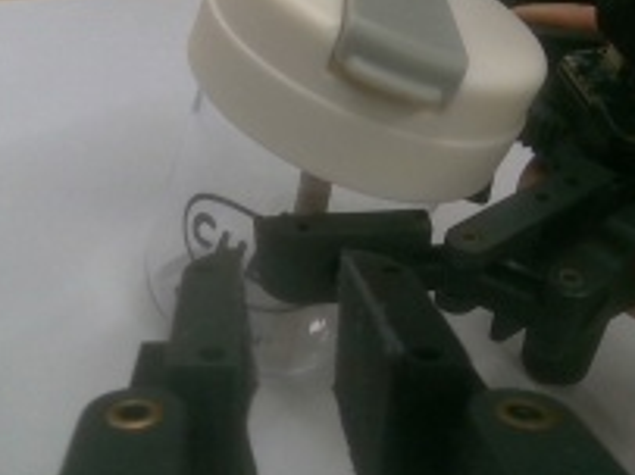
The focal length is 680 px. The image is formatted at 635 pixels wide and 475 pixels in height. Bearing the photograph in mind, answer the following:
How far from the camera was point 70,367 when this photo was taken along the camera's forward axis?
191 mm

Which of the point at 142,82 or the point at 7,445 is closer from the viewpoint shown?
the point at 7,445

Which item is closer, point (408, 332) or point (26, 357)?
point (408, 332)

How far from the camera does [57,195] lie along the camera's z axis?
0.808 feet

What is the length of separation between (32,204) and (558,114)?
174mm

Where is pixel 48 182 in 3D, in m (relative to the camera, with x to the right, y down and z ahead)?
(-0.103, -0.021, 0.251)

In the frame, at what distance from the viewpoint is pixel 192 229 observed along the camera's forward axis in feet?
0.582

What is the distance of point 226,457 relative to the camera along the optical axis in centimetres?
7.5

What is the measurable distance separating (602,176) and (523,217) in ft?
0.075

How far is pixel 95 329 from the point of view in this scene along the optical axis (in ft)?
0.673

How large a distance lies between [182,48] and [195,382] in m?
0.330

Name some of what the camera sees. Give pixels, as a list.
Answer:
- clear cup (226, 226)

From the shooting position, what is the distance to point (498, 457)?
6.5 centimetres

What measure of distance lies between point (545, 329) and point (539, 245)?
0.020m

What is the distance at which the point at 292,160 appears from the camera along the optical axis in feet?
0.478

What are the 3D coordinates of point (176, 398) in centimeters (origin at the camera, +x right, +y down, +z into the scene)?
(-1.5, 1.7, 7.0)

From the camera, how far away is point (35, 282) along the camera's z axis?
211 mm

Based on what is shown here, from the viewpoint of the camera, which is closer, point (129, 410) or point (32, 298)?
point (129, 410)
